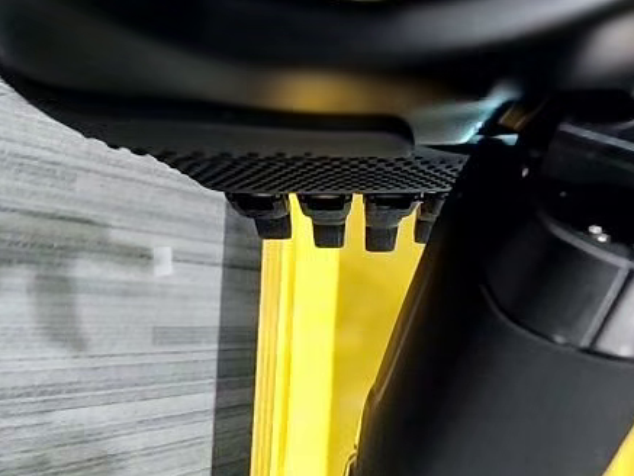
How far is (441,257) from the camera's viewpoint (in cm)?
7.2

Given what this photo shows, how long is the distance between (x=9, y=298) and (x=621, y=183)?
646 millimetres

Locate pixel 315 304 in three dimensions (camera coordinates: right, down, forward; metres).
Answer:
(-0.001, 0.090, 0.589)

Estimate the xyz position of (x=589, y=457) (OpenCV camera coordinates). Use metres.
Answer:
(0.045, 0.036, 0.066)

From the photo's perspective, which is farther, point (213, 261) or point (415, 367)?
point (213, 261)

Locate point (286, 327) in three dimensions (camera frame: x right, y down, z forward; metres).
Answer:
(-0.039, 0.116, 0.565)

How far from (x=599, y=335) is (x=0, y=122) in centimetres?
65.4

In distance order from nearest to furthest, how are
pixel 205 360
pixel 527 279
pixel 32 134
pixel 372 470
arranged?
1. pixel 527 279
2. pixel 372 470
3. pixel 32 134
4. pixel 205 360

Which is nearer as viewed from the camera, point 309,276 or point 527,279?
point 527,279

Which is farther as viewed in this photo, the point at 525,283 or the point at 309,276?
the point at 309,276

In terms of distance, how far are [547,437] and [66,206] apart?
2.092ft

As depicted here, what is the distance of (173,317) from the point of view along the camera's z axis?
677 millimetres

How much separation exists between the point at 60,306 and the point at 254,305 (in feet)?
0.92

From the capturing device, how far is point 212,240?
2.356 feet

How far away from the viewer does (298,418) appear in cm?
57.0

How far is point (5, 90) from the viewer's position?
55.9 centimetres

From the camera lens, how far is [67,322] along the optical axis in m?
0.59

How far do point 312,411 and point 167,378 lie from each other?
0.769 ft

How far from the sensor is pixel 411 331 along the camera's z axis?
3.04 inches

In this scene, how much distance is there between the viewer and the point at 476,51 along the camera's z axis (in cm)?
5.0

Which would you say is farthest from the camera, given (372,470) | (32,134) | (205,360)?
(205,360)

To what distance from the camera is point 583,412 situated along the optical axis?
6.3 centimetres

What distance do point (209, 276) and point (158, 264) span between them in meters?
0.08
